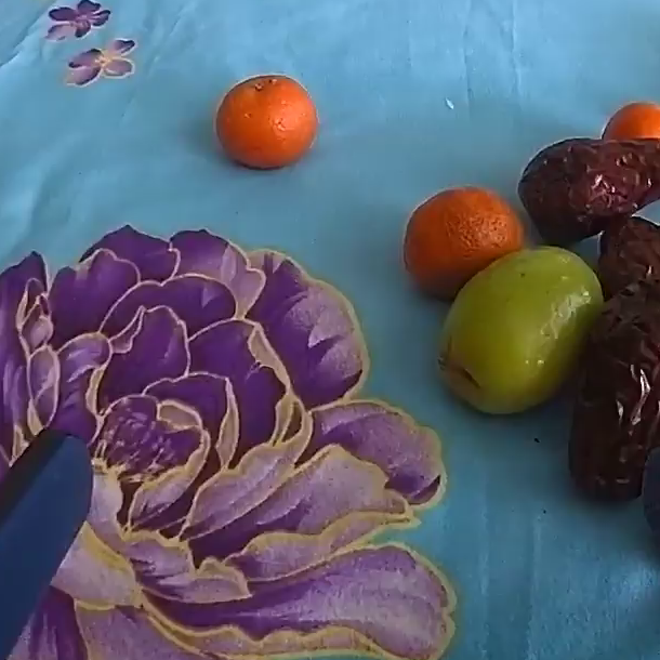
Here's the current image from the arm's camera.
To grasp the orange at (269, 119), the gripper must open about 3.9 centimeters.
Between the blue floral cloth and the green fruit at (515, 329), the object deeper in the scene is the green fruit.
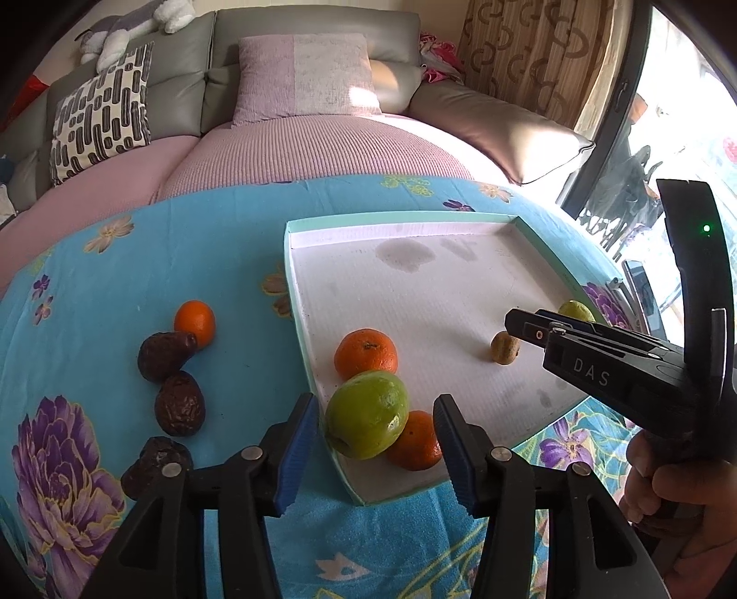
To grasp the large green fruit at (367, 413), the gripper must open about 3.6 centimeters.
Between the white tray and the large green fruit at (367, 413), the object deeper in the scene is the white tray.
